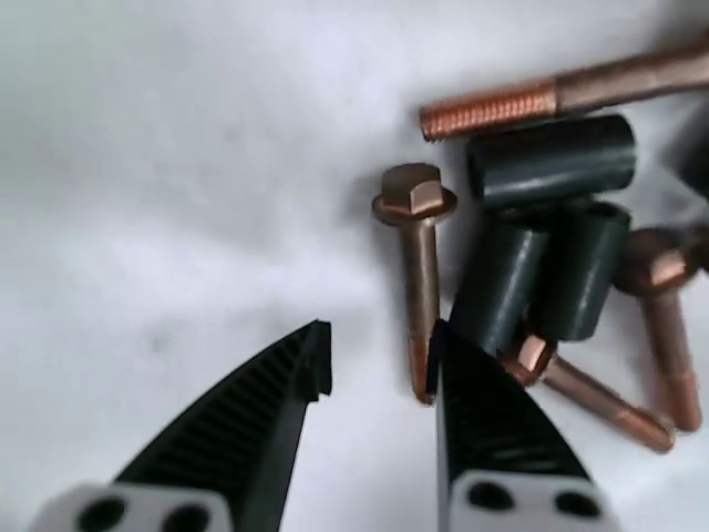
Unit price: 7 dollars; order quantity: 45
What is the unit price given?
7 dollars
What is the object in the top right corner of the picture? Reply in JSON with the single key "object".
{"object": "copper-coloured bolt"}
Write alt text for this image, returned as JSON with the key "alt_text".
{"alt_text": "Black gripper fingers near copper-coloured bolts and dark cylinders on a white surface"}
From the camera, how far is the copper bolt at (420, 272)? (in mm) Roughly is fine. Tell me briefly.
Looking through the camera, the copper bolt at (420, 272) is about 139 millimeters away.
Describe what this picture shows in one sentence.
Two black gripper fingers reach toward a copper-coloured flanged bolt on a white surface, with more bolts and dark cylindrical pieces to the right.
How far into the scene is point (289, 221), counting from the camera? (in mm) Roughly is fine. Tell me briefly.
Point (289, 221) has a depth from the camera of 142 millimeters.
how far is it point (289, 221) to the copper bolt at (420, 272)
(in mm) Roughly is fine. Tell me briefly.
The Euclidean distance from point (289, 221) to the copper bolt at (420, 272) measures 40 millimeters.
